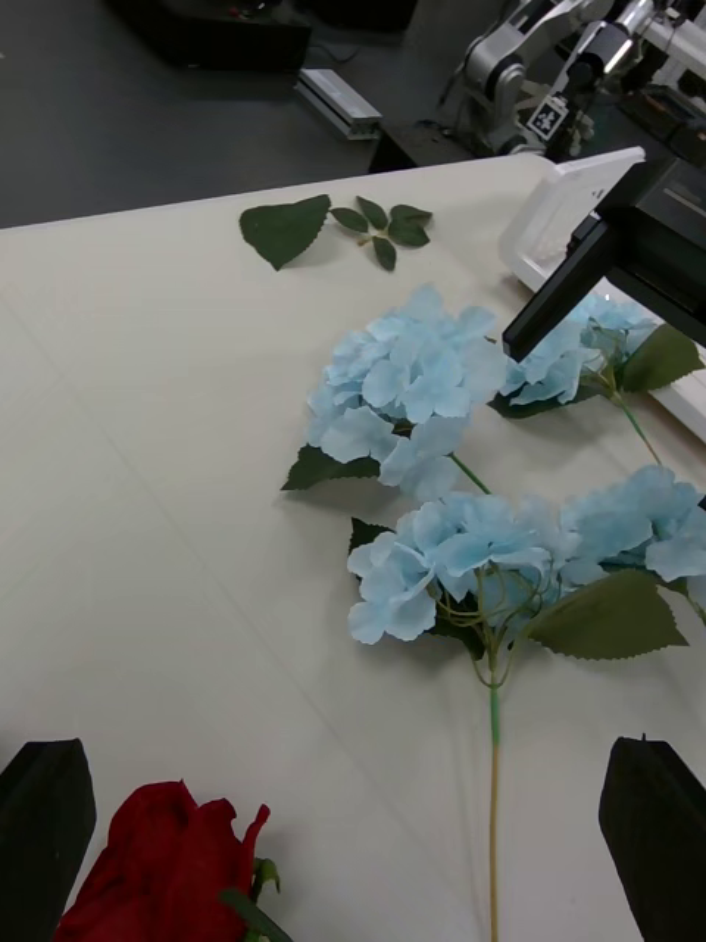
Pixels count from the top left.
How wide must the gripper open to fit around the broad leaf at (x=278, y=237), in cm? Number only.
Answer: 7.0
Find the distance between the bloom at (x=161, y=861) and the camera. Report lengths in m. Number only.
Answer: 0.209
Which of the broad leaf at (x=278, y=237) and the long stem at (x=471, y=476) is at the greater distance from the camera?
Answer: broad leaf
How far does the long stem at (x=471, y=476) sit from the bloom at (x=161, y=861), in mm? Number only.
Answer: 332
